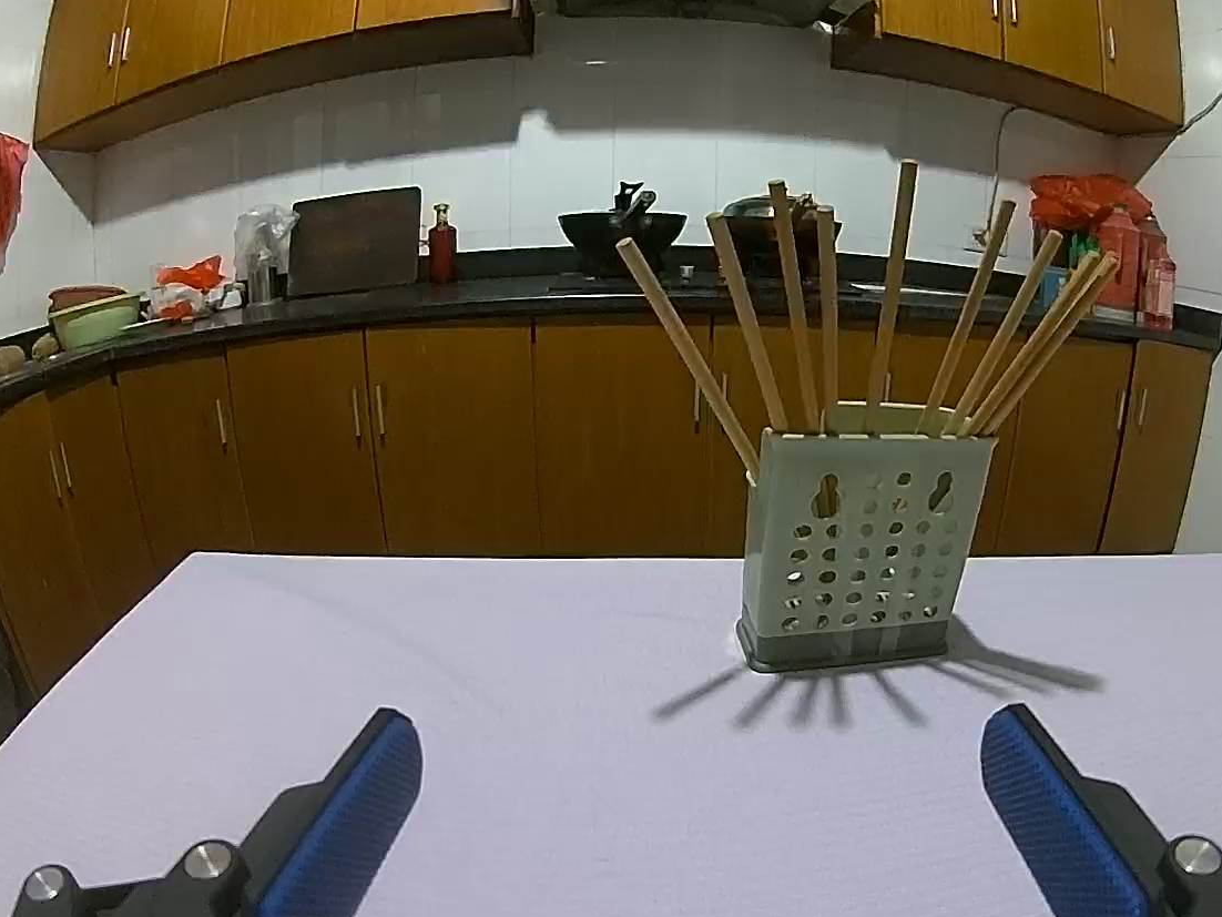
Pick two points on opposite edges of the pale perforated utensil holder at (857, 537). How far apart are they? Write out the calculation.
True span ≈ 16.0 cm
Opposite edges: (833, 665), (885, 404)
Apparent span = sqrt((885 - 833)^2 + (665 - 404)^2) = 266 px
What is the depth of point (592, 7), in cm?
146.8
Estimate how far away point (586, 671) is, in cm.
38.3
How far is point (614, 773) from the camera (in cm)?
30.6
